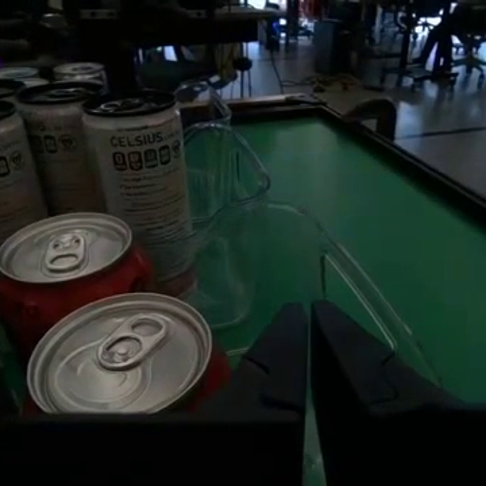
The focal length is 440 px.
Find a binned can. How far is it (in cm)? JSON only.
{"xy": [134, 132], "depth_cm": 23.6}
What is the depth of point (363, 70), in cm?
500.2
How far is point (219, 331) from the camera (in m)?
0.32
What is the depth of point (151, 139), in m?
0.24
